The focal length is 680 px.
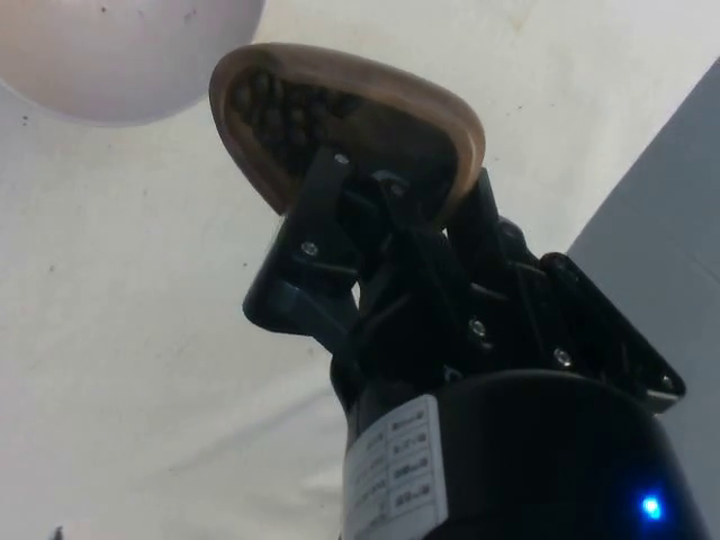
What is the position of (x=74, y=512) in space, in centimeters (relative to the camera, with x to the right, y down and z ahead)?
(-24.8, 19.9, 59.6)

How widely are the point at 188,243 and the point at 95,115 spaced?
0.14 m

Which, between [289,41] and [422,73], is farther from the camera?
[422,73]

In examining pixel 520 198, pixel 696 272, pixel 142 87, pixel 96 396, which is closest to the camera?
pixel 142 87

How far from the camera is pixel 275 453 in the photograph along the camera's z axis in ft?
2.35

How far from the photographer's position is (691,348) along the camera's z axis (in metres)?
1.24

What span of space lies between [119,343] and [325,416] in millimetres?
288

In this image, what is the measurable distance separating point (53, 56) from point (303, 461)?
55.0cm

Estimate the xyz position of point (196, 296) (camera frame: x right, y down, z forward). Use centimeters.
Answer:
(-11.8, 1.0, 48.8)

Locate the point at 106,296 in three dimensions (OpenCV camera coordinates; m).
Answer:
(-0.165, 0.009, 0.445)

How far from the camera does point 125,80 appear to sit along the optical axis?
0.33 meters

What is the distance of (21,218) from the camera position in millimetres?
375

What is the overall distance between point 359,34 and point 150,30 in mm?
128

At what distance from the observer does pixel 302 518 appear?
0.88 meters

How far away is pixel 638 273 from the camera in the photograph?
1.29m

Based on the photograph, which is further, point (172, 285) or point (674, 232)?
point (674, 232)

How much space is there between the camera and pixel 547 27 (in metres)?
0.48

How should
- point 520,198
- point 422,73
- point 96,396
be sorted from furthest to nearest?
point 520,198, point 96,396, point 422,73

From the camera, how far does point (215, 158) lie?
413mm

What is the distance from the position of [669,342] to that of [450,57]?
991 mm

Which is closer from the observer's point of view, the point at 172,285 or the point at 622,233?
the point at 172,285

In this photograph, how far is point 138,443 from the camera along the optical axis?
57.5 cm

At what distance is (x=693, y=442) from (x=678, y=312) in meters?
0.24
